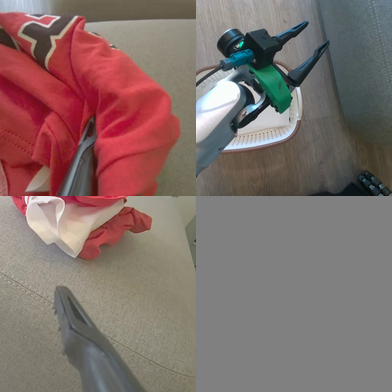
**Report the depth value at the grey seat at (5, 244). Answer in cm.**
30.2 centimetres.

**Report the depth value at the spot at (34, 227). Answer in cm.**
28.5 centimetres.

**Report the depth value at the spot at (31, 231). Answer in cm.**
33.4 centimetres.

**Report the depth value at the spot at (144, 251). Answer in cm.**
44.7 centimetres.

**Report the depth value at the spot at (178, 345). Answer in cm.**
33.8 centimetres.

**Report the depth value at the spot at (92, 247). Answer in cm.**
33.1 centimetres.

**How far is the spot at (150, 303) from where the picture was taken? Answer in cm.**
35.4 centimetres.

